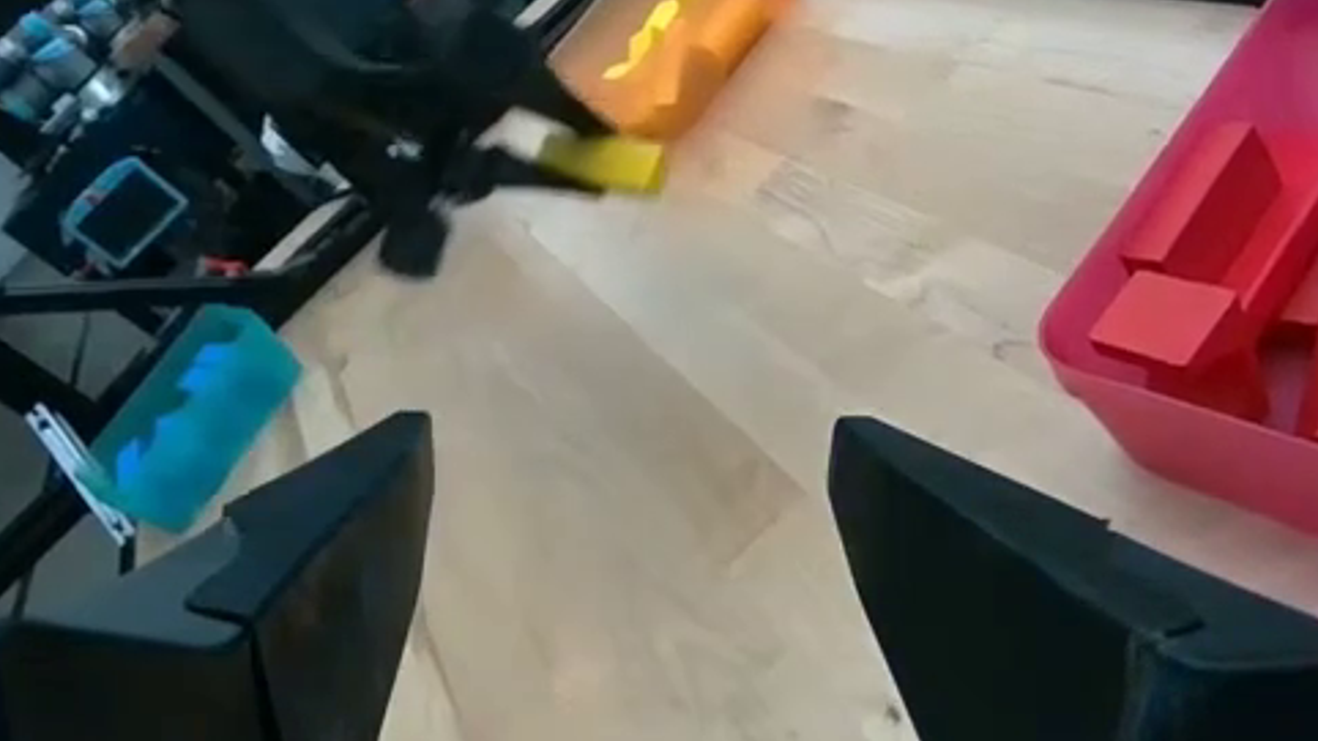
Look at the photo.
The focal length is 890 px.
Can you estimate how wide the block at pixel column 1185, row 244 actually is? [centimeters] 3.2
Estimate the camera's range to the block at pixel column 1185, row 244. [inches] 11.1
